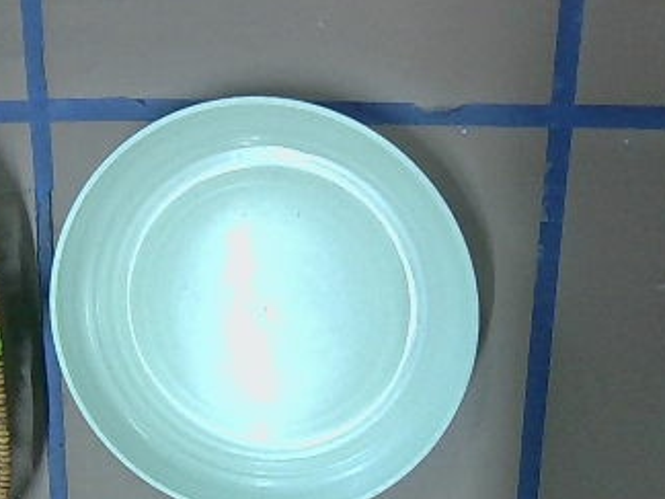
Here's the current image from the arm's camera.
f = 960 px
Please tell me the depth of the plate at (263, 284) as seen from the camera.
Seen from the camera, the plate at (263, 284) lies at a depth of 45.0 cm.
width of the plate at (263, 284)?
The true width of the plate at (263, 284) is 19.8 cm.
